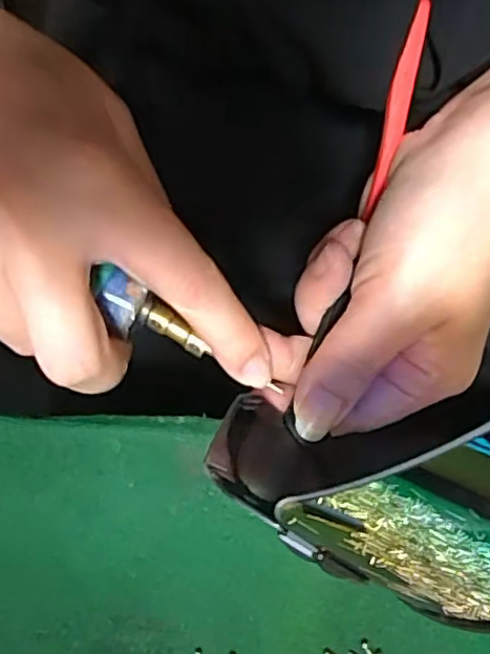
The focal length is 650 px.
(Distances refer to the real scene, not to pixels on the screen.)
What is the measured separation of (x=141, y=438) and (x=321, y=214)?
141 mm

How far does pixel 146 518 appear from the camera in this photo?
22.0cm

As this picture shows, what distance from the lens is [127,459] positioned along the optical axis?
231 mm

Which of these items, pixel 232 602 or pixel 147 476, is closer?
pixel 232 602

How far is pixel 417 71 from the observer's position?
0.742 ft

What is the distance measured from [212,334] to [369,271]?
0.05 m

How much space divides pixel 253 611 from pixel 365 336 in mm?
97

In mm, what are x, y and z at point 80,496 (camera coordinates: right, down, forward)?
(-58, 60, 227)

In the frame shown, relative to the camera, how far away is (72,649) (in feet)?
0.66

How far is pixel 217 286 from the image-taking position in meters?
0.20

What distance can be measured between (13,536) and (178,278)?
11.1cm

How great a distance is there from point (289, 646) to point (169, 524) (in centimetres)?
5.8

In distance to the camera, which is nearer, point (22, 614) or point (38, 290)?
point (38, 290)

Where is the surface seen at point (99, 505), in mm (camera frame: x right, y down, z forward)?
(-51, 63, 224)

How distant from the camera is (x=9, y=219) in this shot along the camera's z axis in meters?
0.17

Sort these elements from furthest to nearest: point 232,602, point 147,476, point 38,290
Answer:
point 147,476, point 232,602, point 38,290

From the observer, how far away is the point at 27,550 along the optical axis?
0.721ft

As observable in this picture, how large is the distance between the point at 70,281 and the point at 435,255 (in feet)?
0.34

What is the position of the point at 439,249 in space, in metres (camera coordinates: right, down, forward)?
(0.058, -0.022, 0.196)

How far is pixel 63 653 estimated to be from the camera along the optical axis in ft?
0.66

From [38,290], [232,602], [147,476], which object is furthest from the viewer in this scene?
[147,476]

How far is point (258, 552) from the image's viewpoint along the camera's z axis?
210 millimetres

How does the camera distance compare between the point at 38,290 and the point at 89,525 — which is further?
the point at 89,525
